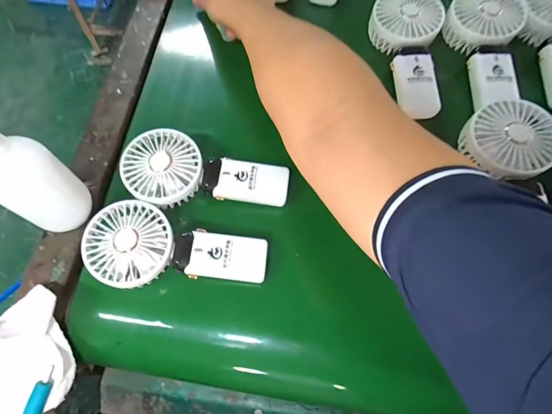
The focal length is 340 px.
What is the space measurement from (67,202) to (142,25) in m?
0.32

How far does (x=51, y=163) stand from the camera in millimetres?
296

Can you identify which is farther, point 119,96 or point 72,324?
point 119,96

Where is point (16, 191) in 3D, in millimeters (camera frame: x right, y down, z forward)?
(-232, -14, 278)

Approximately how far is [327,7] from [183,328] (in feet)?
1.58

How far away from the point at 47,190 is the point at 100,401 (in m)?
0.31

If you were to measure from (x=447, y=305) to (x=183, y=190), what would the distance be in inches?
10.25

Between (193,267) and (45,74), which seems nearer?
(193,267)

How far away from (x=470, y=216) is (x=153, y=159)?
0.30m

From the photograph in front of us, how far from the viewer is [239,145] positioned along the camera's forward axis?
41.7 centimetres

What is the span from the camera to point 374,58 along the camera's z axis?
476mm

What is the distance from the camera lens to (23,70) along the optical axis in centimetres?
139.9

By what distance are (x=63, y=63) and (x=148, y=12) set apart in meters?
1.22

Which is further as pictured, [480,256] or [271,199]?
[271,199]

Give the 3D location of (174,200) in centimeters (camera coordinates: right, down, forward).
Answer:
(-11.0, -0.7, 35.2)

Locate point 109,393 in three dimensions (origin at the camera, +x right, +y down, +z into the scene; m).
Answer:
(-0.223, 0.248, 0.427)

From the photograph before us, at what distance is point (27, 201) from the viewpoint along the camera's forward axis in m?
0.29

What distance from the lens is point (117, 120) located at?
42.5 cm

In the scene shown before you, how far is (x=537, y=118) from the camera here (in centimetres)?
39.7

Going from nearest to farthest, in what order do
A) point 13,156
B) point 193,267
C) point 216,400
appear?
point 13,156 < point 193,267 < point 216,400

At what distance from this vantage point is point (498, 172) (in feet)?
1.23

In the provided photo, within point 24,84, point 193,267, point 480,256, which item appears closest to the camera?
point 480,256

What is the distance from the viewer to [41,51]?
1.43m
